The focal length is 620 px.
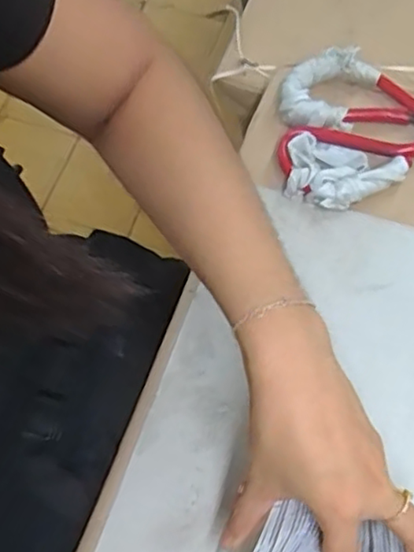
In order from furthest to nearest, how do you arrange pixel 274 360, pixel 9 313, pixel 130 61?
pixel 130 61
pixel 274 360
pixel 9 313

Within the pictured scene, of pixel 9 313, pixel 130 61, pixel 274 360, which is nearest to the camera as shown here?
pixel 9 313

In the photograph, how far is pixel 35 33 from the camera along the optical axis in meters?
0.306

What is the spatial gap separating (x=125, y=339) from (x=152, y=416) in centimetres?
5.7

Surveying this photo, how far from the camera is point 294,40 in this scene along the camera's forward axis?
21.83 inches

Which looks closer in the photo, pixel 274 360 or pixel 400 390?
pixel 274 360

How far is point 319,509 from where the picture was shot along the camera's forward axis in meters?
0.304

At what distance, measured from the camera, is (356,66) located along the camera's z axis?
489 mm

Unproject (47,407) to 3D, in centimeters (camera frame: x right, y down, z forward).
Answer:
(-9.4, 8.2, 39.3)

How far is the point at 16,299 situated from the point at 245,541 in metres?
0.184

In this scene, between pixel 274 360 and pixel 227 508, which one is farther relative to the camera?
pixel 227 508

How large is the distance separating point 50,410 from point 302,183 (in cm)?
22.9

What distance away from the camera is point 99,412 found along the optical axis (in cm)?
41.9

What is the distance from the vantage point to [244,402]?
0.414m

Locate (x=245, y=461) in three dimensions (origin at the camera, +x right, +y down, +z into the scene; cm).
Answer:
(2.6, 12.1, 39.7)

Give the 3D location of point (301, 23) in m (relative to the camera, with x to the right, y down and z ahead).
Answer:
(0.087, -0.216, 0.567)

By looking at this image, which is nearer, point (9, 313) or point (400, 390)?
point (9, 313)

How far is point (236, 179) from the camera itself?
360 millimetres

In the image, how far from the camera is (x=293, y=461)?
0.999 ft

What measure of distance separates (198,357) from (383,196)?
178 mm

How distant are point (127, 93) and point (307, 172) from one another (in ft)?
0.471

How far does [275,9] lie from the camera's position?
1.911 ft

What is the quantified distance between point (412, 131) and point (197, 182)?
204 millimetres
